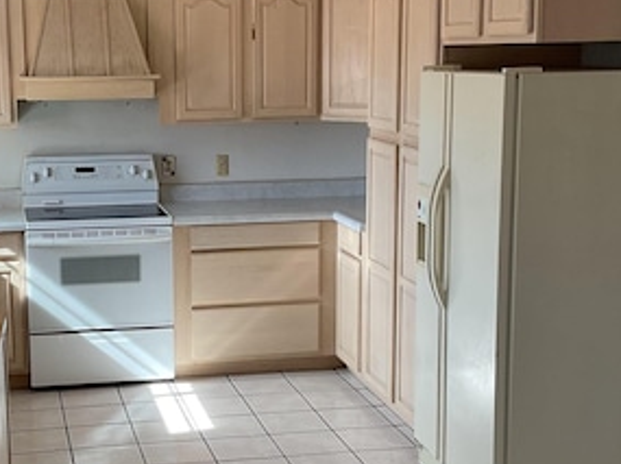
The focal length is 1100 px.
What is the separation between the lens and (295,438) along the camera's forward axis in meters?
4.79

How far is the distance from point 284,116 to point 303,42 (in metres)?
0.39

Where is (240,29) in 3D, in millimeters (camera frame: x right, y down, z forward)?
(-362, -1041, 5683)

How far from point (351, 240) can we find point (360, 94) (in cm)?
71

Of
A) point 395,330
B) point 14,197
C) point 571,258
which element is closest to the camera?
point 571,258

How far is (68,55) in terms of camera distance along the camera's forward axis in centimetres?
543

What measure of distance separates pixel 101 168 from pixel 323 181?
1.28 metres

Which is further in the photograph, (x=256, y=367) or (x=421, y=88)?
(x=256, y=367)

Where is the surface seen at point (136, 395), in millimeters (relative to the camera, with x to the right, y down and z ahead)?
(-854, 800, 5337)

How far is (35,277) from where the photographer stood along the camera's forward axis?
5.26 m

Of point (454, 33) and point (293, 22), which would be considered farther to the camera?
point (293, 22)

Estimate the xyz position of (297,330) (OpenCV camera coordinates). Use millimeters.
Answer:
(-71, 507, 5704)

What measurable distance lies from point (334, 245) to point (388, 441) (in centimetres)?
124

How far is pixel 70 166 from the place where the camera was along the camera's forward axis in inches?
225

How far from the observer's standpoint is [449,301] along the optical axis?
402cm

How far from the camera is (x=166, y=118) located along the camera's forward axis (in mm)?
5690

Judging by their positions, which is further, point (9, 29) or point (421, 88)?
point (9, 29)

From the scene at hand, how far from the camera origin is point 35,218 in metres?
5.49

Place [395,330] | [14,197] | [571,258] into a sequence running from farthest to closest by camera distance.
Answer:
[14,197], [395,330], [571,258]

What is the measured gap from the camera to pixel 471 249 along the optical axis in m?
3.84

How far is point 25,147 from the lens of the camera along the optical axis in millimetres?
5786

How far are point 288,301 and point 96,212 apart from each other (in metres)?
1.09

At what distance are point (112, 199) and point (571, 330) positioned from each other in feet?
9.30
